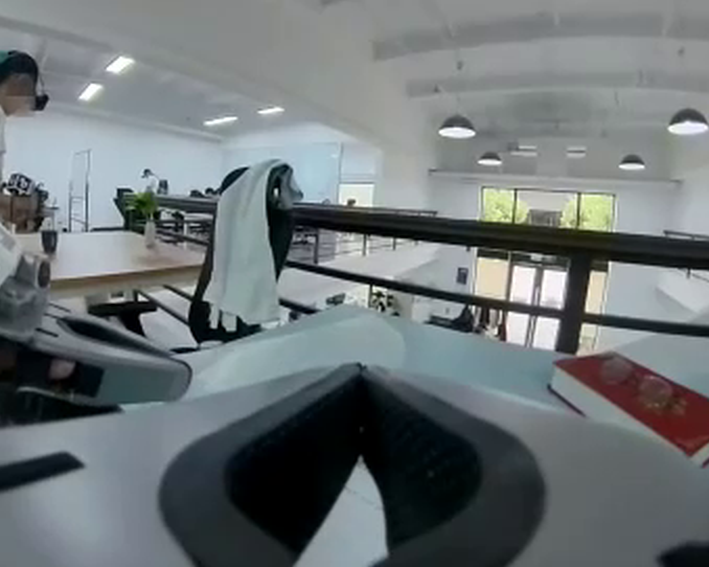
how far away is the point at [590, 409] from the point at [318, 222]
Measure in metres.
0.953 m
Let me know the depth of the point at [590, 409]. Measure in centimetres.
41.2 cm
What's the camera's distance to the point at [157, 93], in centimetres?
453.4 cm
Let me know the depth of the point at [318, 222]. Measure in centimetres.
111.7 cm
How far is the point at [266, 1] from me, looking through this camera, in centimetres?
258.8 cm
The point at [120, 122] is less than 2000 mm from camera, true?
no
